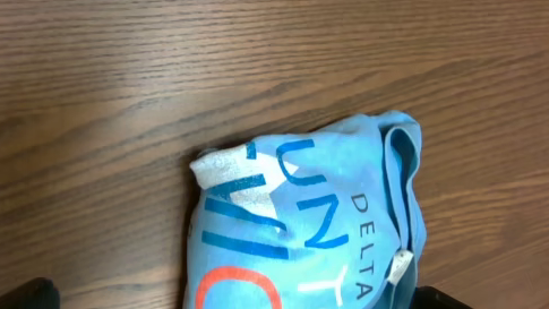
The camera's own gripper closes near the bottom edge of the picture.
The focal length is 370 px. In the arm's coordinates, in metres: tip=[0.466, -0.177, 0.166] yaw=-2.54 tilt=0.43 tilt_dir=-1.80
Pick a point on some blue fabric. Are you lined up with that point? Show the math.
Blue fabric: at (306, 219)
Spot straight below the gripper: (154, 176)
Offset right in the picture ≈ 0.081 m
Offset up in the picture ≈ -0.018 m
Picture right, in the arm's axes = (cos(yaw), sin(yaw)) = (cos(-2.54), sin(-2.54)) = (-0.824, -0.566)
Picture up, in the arm's axes = (-sin(yaw), cos(yaw)) = (0.566, -0.824)
Move = offset right · picture right + offset up · picture up = 0.081 · (-0.824, -0.566) + (-0.018) · (0.566, -0.824) = (-0.077, -0.031) m
Target = tip + move = (0.466, -0.177) + (-0.077, -0.031) = (0.389, -0.208) m
Length of the move = √((-0.077)² + (-0.031)²) = 0.083 m
Lined up (within 0.02 m)? 0.083 ≥ 0.02, so no
